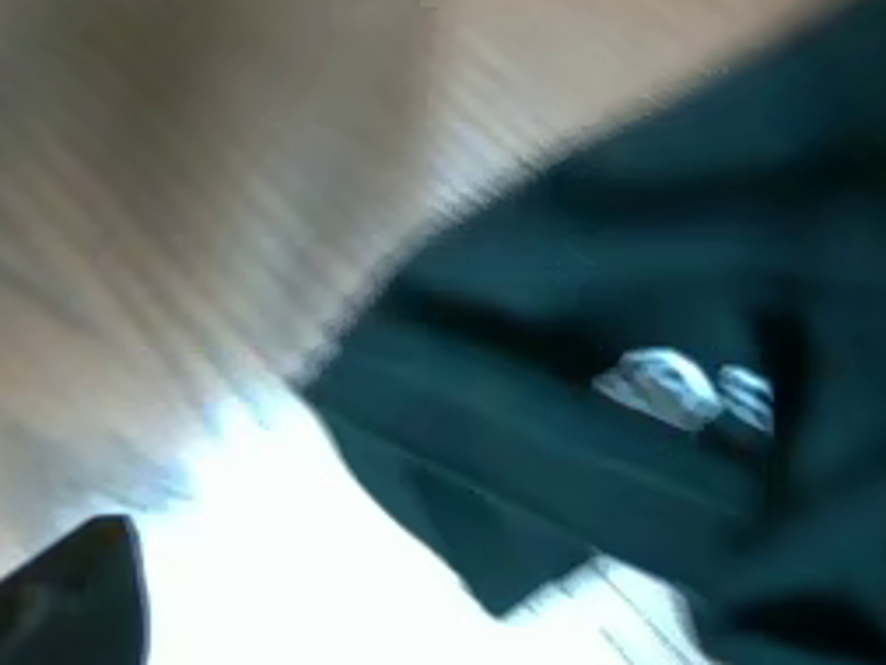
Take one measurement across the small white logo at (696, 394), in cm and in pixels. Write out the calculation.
Physical size ≈ 3.2 cm
Edge pixels: (607, 372), (773, 413)
Apparent size = sqrt((773 - 607)^2 + (413 - 372)^2) = 171 px
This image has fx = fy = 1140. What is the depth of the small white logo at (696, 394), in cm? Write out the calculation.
Depth = focal length * physical size / apparent size = 1140 * 3.2 / 171 = 21.3 cm
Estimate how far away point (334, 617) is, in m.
0.235
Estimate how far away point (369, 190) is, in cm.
23.5
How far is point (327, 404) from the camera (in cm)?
23.5
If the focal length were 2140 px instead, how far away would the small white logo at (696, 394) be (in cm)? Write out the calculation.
Depth = focal length * physical size / apparent size = 2140 * 3.2 / 171 = 40.0 cm
